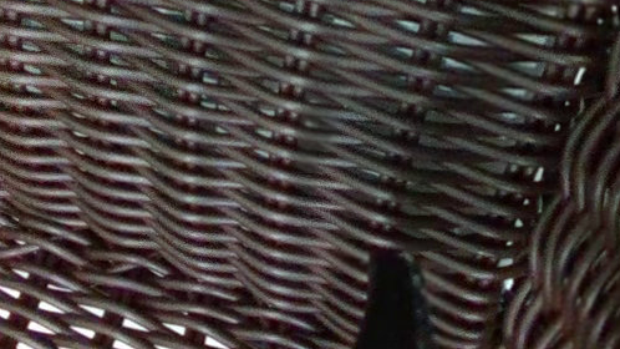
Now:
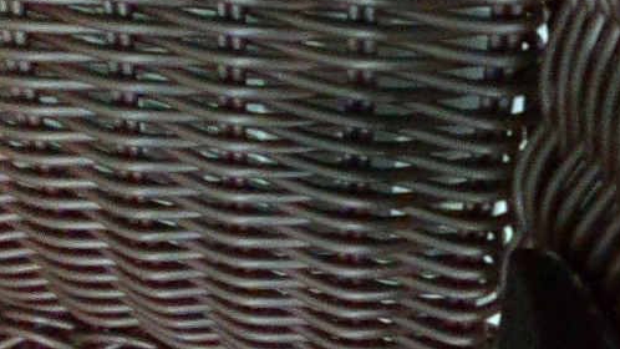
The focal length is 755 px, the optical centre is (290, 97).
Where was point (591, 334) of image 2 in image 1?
on the gripper
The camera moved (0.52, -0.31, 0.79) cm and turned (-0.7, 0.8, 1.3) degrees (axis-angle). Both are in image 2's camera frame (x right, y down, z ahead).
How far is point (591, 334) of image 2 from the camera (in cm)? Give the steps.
Same point in image 1: it moves with the camera, so can't triangulate
Depth by eye ≈ 9.6 cm
